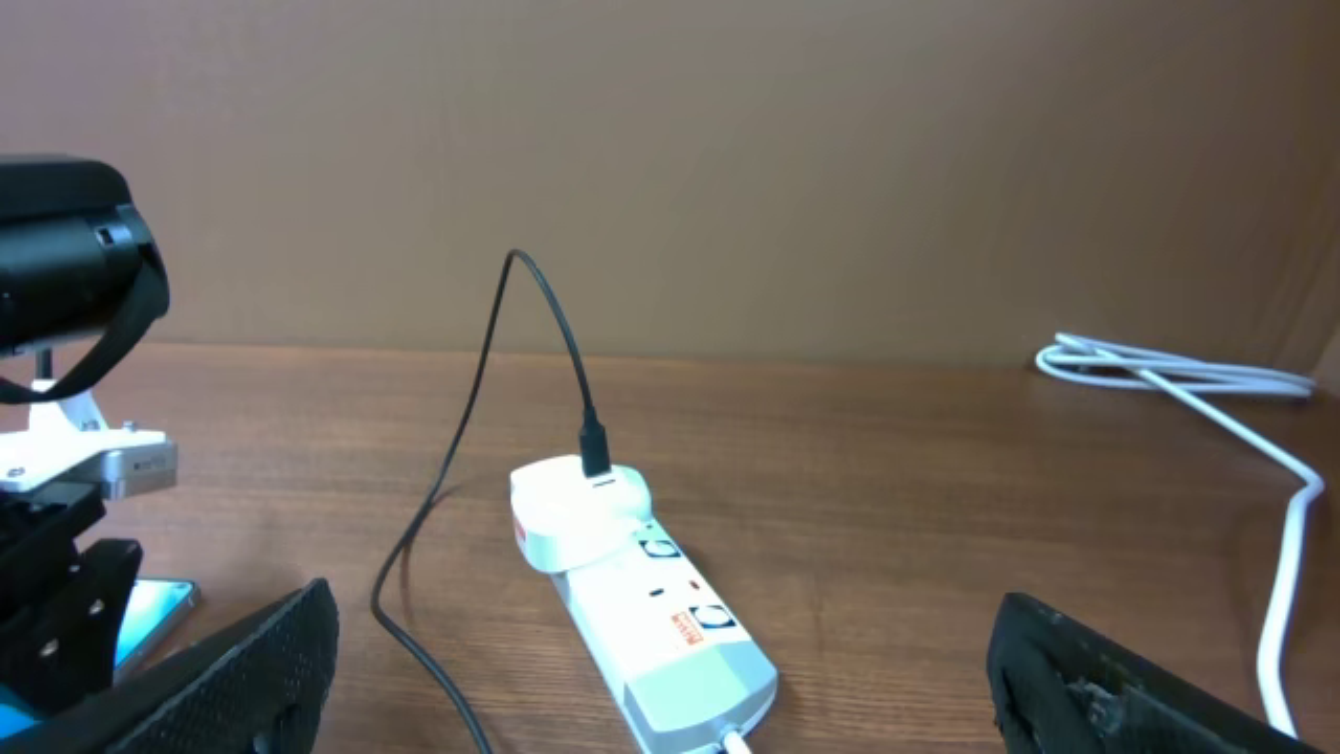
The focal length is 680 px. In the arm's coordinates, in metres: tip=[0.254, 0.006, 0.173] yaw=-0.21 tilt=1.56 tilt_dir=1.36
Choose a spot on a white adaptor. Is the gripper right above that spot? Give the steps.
White adaptor: pixel (685, 669)
Where the gripper would land: below the image
Gap right in the image ≈ 0.010 m
Gap up in the image ≈ 0.134 m
Image right, in the arm's axes = (cos(yaw), sin(yaw)) = (cos(-0.21), sin(-0.21)) = (0.978, -0.208)
Image up, in the arm's axes = (-sin(yaw), cos(yaw)) = (0.208, 0.978)
Move = gap right * image right + gap up * image up = 0.010 * (0.978, -0.208) + 0.134 * (0.208, 0.978) = (0.038, 0.129) m
New position = tip + move = (0.254, 0.006) + (0.038, 0.129) = (0.292, 0.135) m
Distance to move = sqrt(0.038^2 + 0.129^2) = 0.134 m
Lined up (within 0.02 m)? 0.134 >= 0.02, so no
